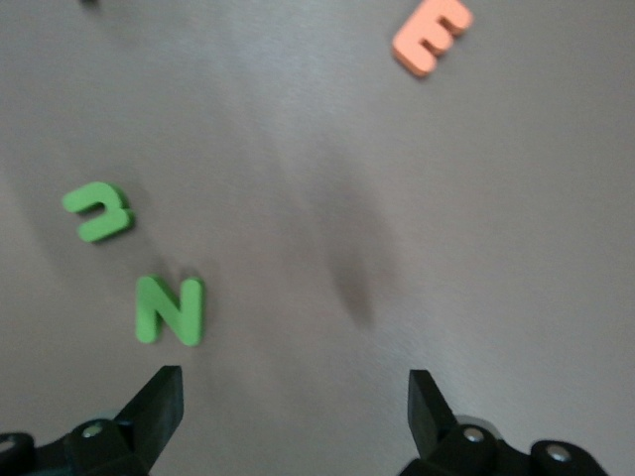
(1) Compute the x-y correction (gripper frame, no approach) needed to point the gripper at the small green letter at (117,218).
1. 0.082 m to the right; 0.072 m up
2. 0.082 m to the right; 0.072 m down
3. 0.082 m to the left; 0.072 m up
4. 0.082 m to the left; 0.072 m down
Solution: 3
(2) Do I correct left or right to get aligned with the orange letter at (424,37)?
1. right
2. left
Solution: 1
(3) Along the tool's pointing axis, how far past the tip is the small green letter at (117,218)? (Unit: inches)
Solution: 0.6 in
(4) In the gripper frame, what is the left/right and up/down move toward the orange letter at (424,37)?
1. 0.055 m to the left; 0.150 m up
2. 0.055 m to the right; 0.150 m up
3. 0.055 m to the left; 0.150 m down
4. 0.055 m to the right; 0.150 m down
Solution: 2
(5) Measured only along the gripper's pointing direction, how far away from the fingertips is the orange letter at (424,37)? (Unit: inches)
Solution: 0.6 in
